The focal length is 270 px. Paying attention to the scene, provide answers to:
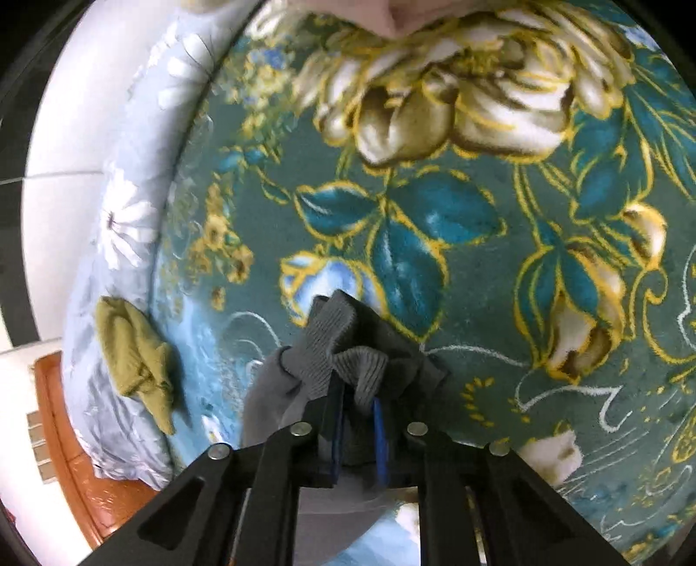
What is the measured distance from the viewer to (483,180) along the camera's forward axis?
11.4 centimetres

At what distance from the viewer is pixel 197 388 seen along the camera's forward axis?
0.352m

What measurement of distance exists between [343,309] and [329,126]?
0.128 m

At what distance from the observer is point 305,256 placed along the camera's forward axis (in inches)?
7.31

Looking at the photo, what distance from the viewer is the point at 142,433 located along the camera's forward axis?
23.17 inches

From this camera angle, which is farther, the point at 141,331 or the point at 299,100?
the point at 141,331

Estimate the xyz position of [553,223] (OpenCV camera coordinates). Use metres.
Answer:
(0.098, -0.037, 0.098)

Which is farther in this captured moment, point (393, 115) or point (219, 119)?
point (219, 119)

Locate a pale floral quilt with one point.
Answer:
(117, 226)

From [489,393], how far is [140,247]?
497 millimetres

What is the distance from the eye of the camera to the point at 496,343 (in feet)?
0.404

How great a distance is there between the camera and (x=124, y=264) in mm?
348

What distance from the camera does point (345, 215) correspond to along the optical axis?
162mm

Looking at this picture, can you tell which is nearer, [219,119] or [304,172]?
[304,172]

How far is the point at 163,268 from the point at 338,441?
42.4 cm

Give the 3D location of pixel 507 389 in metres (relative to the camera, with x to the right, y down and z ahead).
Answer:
(0.085, 0.048, 0.121)

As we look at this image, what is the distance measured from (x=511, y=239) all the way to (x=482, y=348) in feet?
0.192

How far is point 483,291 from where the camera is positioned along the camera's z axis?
0.405 feet
